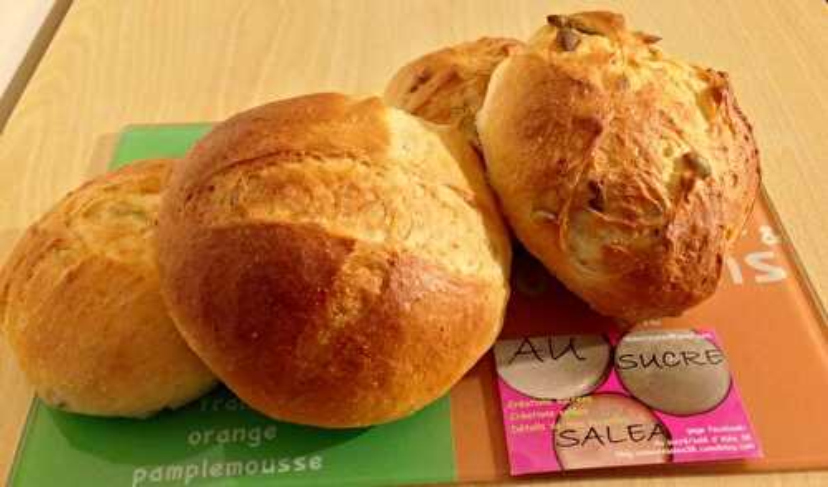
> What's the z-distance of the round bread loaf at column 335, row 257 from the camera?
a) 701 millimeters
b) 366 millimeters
b
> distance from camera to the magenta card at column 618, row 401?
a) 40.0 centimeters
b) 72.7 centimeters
a
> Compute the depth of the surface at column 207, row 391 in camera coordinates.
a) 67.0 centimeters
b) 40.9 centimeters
b
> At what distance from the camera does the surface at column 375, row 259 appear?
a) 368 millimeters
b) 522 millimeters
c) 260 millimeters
a
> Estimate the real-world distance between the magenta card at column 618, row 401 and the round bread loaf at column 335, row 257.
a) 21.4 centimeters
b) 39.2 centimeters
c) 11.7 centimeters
c
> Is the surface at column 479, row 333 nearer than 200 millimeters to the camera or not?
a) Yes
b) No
b
